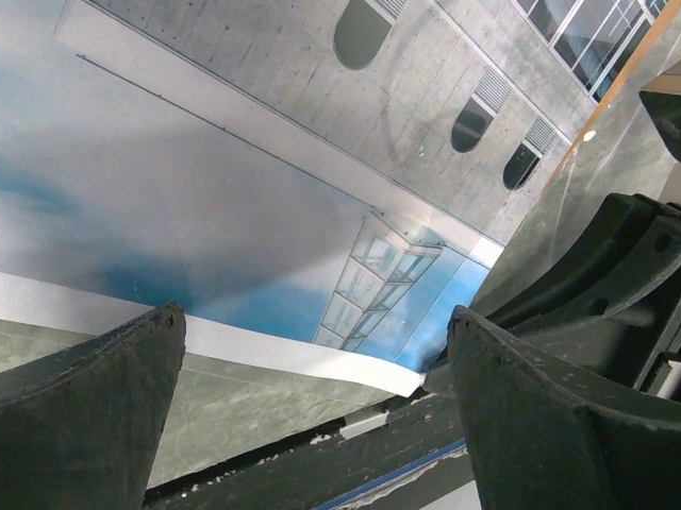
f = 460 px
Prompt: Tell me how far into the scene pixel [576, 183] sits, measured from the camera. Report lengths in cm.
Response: 23.3

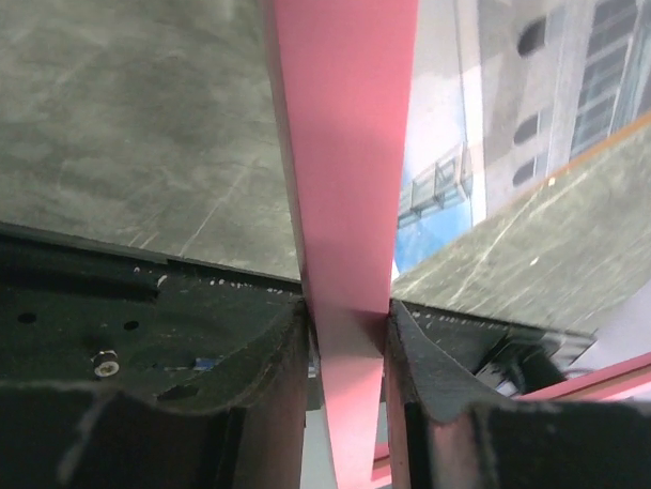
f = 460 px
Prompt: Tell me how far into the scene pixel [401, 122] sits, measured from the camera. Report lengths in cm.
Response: 8.3

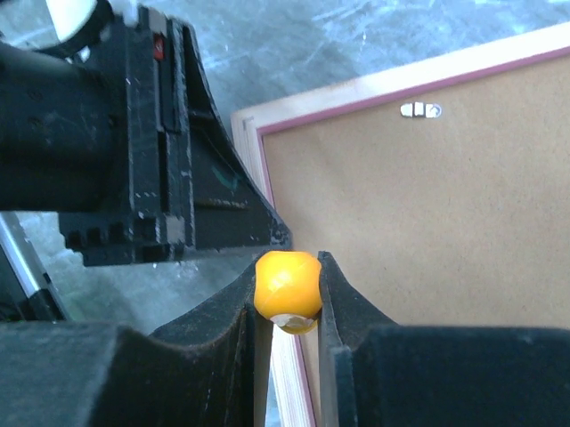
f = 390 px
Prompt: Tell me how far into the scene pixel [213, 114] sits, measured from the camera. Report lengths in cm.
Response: 17.4

